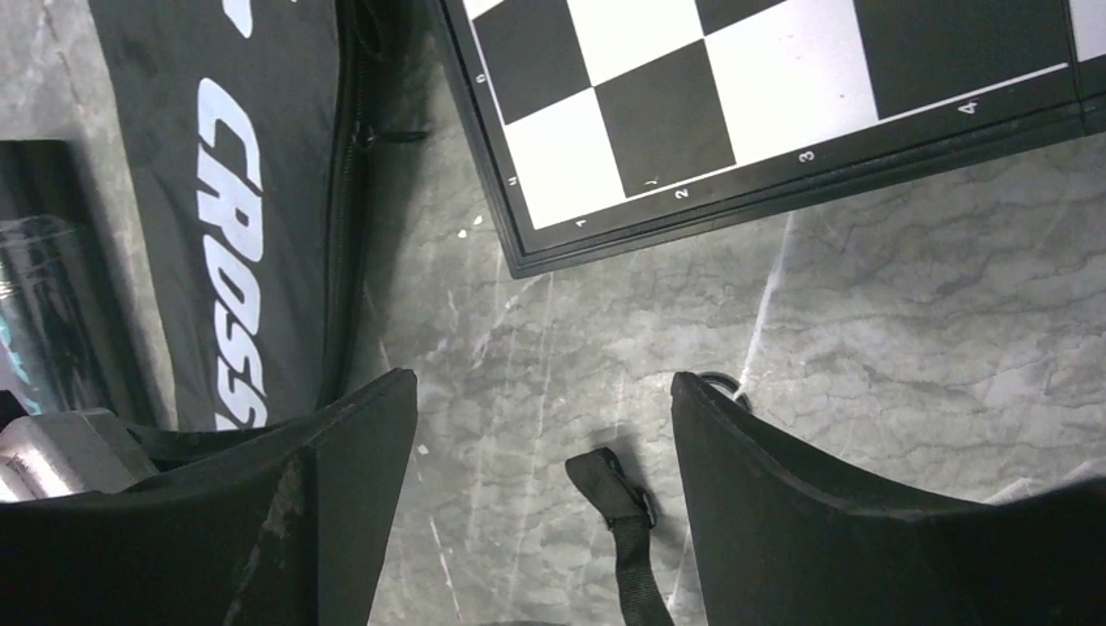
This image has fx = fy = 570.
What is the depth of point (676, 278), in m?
0.198
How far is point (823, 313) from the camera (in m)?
0.177
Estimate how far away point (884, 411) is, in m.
0.177
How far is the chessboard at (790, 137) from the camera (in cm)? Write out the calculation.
Real size ≈ 16.2 cm
Endpoints: (470, 137), (1071, 137)
Size in pixels = 1071 - 470 = 601 px
Distance = focal length × real size / size in pixels = 570 × 16.2 / 601 = 15.4 cm
